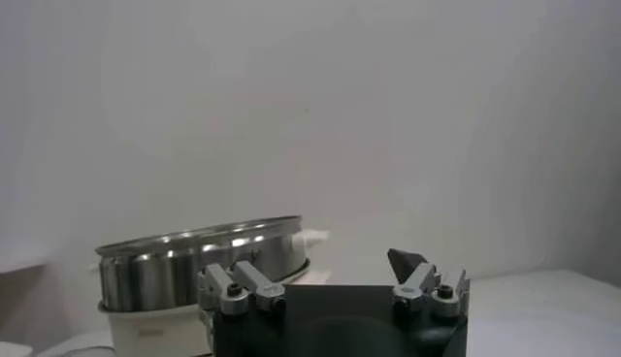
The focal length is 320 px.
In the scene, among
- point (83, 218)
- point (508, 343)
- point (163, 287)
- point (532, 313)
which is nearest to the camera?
point (163, 287)

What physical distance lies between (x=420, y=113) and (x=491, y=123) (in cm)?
18.2

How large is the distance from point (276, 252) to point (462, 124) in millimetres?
630

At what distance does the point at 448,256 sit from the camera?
80.3 cm

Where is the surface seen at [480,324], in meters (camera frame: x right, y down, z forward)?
(0.333, 0.289, 0.630)

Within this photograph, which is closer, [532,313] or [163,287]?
[163,287]

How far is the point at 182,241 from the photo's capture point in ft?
1.161

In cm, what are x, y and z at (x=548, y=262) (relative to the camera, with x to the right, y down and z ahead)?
(58.9, 20.7, 79.0)

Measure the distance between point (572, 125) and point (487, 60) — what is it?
26.9 cm

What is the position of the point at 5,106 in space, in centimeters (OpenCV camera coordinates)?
(-82.0, -19.6, 83.8)

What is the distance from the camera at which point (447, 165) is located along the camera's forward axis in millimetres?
806

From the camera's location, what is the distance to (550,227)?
2.622 ft

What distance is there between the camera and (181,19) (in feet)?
2.666

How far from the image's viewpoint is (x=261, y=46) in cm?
80.4

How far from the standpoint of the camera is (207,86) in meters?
0.813

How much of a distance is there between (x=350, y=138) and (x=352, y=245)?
272mm

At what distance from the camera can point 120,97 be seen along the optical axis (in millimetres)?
825

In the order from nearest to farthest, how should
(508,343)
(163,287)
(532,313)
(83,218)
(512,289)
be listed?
(163,287), (508,343), (532,313), (512,289), (83,218)

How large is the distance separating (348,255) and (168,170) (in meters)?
0.514

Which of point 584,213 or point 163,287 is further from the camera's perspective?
point 584,213

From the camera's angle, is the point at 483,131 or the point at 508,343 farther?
the point at 483,131

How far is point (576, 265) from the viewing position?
784 millimetres

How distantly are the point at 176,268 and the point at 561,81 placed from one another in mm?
952
